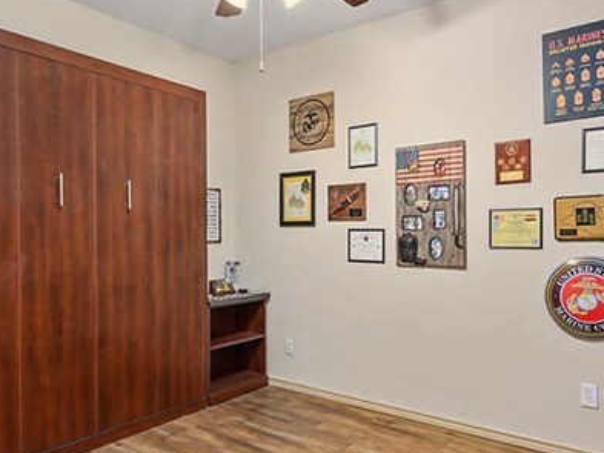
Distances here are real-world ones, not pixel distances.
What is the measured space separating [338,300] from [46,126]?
2.17m

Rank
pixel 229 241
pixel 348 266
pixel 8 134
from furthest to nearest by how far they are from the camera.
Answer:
pixel 229 241, pixel 348 266, pixel 8 134

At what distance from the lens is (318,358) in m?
3.82

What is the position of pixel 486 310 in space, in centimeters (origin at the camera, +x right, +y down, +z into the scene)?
(112, 52, 298)

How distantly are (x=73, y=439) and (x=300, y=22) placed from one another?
3022 millimetres

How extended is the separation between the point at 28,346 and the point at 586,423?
3.00 metres

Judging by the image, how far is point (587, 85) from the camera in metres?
2.65

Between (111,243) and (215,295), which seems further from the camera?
(215,295)

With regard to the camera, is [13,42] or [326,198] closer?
[13,42]

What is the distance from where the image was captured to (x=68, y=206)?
2.87m

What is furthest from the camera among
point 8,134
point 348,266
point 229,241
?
point 229,241

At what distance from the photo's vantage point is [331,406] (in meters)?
3.60

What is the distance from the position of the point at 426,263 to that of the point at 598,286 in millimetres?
1007

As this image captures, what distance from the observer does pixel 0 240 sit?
8.51ft

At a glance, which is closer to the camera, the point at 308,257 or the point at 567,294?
the point at 567,294

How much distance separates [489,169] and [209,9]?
2107 mm

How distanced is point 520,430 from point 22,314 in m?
2.83

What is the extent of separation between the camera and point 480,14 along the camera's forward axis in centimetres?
307

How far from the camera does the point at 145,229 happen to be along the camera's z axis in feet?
10.7

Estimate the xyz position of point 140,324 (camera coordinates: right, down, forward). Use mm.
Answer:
(-1015, 631, 3207)

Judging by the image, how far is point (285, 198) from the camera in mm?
4040

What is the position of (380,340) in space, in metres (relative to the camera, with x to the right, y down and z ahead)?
(0.56, 0.81, 3.48)

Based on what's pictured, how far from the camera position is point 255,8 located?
3.44m
